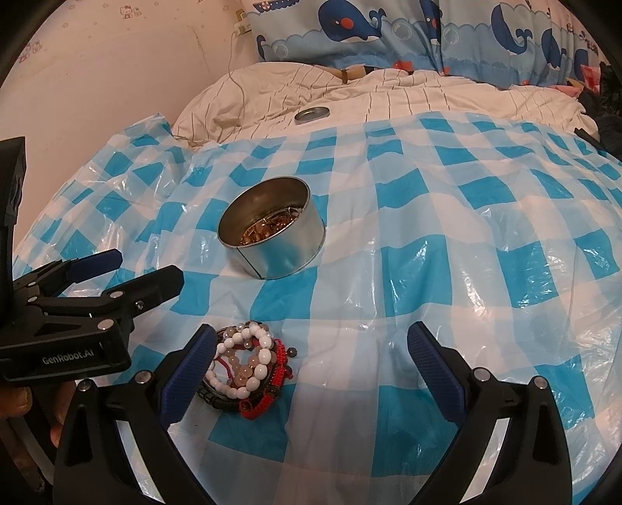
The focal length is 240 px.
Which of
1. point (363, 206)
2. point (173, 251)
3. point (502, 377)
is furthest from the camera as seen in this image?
point (173, 251)

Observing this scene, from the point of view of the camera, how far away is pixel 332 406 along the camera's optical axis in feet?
0.389

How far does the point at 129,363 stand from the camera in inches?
2.46

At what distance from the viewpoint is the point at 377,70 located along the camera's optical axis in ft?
2.125

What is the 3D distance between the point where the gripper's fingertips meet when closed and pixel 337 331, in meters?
0.037

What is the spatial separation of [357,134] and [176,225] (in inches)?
13.52

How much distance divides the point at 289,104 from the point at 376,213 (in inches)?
26.95

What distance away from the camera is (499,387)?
0.052m

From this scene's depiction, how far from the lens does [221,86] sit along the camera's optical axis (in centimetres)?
65.1

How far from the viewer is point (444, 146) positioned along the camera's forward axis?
29.4 centimetres

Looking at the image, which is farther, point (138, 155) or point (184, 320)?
point (138, 155)

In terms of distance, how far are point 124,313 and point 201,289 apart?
156 millimetres

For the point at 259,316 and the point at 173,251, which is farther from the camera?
the point at 173,251

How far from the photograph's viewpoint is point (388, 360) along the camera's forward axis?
134mm

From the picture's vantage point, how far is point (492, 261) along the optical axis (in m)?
0.149

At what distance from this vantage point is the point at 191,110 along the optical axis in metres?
0.614

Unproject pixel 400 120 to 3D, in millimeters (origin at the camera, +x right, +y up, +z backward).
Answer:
(174, 277, -390)

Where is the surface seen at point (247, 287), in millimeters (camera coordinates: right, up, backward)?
(-59, -25, -215)

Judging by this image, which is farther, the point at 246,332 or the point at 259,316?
the point at 259,316

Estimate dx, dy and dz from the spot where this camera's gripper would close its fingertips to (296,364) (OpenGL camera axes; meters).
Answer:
(-0.012, -0.033, -0.021)

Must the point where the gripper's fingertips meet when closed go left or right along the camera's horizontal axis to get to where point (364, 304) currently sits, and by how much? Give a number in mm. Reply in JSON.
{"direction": "right", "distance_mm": 36}

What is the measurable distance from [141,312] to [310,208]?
0.499 feet

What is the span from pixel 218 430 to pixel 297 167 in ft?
1.133

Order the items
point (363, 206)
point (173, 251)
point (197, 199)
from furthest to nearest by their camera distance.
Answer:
point (197, 199)
point (173, 251)
point (363, 206)

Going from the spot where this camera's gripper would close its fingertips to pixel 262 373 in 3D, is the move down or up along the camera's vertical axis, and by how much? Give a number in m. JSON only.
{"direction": "down", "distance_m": 0.030}

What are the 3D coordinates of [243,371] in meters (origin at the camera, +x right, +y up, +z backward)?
(-0.042, -0.067, -0.131)

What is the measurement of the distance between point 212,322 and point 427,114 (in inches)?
19.55
